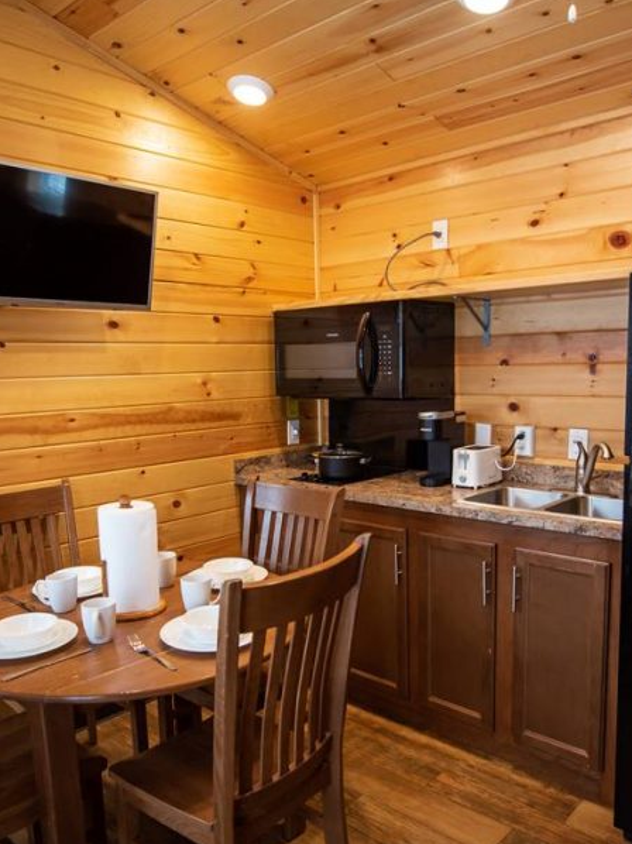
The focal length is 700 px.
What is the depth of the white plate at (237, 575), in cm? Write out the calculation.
Edge pixels: (207, 577), (268, 574)
True size ~ 18.3 cm
Size in the image = sqrt((268 - 207)**2 + (577 - 574)**2) = 61 px
Depth = focal length * true size / size in the image = 700 * 18.3 / 61 = 210.0 cm
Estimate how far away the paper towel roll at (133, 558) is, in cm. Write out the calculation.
Edge pixels: (126, 500), (133, 618)
True size ~ 30.9 cm
Size in the image = sqrt((133 - 126)**2 + (618 - 500)**2) = 118 px
Depth = focal length * true size / size in the image = 700 * 30.9 / 118 = 183.3 cm
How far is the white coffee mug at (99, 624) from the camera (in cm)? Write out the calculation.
Edge pixels: (97, 597), (97, 645)
True size ~ 11.6 cm
Size in the image = 645 - 597 = 48 px
Depth = focal length * true size / size in the image = 700 * 11.6 / 48 = 169.2 cm
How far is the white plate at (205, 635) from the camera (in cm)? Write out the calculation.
Edge pixels: (172, 649), (251, 633)
True size ~ 19.0 cm
Size in the image = sqrt((251 - 172)**2 + (649 - 633)**2) = 81 px
Depth = focal length * true size / size in the image = 700 * 19.0 / 81 = 164.2 cm
